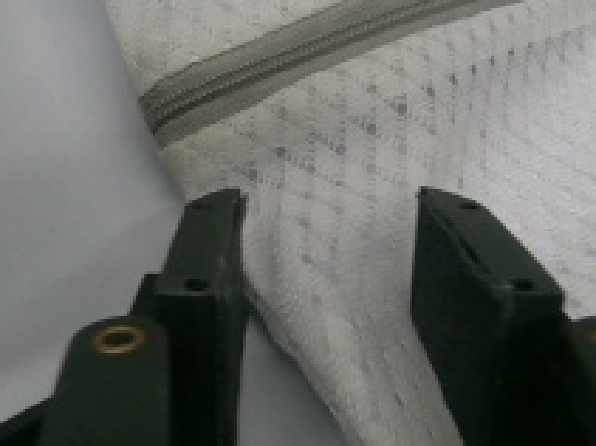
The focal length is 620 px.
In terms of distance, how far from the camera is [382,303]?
99 millimetres

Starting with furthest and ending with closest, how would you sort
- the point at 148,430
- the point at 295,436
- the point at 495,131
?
the point at 495,131
the point at 295,436
the point at 148,430

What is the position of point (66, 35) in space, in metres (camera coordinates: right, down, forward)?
(-0.055, -0.044, 0.141)

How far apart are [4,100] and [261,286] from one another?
7.8cm

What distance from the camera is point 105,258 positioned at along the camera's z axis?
0.115 metres

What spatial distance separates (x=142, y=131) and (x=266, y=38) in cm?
3.2

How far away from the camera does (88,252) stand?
11.5cm

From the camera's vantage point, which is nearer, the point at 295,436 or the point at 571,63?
the point at 295,436

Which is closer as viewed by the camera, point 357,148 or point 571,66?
point 357,148

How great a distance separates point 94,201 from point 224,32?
42mm

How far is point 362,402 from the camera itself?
0.088m

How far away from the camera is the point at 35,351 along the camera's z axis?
0.347ft

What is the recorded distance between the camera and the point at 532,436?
0.242 feet

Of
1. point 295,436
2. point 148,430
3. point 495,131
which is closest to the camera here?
point 148,430

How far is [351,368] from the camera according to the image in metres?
0.091

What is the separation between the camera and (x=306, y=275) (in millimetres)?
98

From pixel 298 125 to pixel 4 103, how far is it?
6.8 centimetres

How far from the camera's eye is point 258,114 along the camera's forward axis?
109 mm

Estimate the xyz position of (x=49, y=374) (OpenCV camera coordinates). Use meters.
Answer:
(-0.043, 0.026, 0.104)

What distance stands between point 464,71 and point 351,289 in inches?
2.11

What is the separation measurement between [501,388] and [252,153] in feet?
0.186

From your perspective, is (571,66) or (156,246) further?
(571,66)

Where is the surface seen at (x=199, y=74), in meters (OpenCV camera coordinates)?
(-0.018, -0.027, 0.112)
